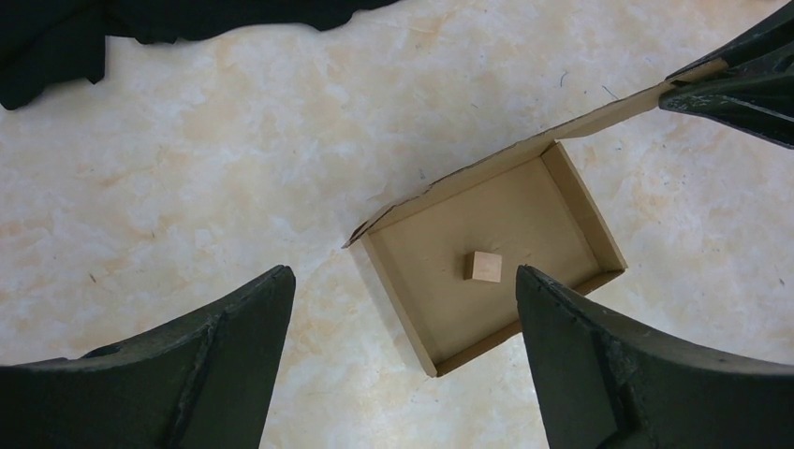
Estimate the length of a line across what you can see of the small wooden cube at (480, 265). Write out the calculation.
Physical span ≈ 2.9 cm
Edge pixels: (466, 264), (501, 268)
Apparent span = sqrt((501 - 466)^2 + (268 - 264)^2) = 35 px
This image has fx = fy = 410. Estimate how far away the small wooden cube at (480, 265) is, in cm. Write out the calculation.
Depth = focal length * physical span / apparent span = 410 * 2.9 / 35 = 34.0 cm
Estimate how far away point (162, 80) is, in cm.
36.2
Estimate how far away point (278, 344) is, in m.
0.132
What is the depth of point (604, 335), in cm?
8.4
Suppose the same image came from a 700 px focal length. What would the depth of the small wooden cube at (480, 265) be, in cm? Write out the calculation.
Depth = focal length * physical span / apparent span = 700 * 2.9 / 35 = 58.0 cm
